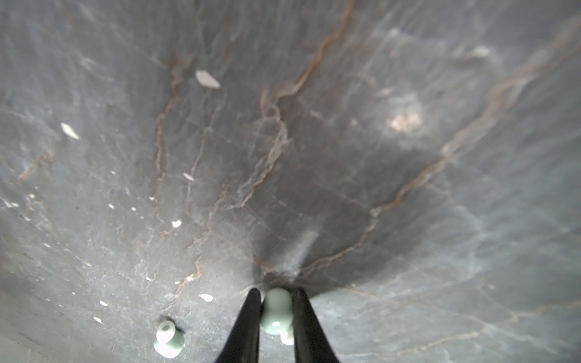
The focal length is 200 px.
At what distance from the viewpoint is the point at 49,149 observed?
0.079 m

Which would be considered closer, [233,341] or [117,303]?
[233,341]

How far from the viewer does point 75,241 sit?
116 millimetres

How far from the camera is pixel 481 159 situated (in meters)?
0.048

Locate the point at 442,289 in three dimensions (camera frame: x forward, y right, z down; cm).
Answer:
(7.4, 6.0, 3.6)

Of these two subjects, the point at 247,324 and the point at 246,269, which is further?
the point at 246,269

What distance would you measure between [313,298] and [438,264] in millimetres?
53

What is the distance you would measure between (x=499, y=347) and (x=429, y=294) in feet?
0.140

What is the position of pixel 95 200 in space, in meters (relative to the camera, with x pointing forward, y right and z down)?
(0.091, -0.081, 0.007)

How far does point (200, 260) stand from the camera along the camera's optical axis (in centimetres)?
9.9

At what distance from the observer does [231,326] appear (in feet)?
0.435

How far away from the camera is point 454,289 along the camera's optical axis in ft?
0.238

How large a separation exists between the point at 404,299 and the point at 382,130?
0.069 m

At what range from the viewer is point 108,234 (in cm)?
10.4

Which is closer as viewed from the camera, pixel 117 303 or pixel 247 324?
pixel 247 324

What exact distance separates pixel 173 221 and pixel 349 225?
7.1 centimetres

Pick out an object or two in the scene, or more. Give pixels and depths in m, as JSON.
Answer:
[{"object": "dark stone floor", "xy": [346, 157], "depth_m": 0.055}]

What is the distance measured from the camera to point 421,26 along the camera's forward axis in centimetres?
3.8
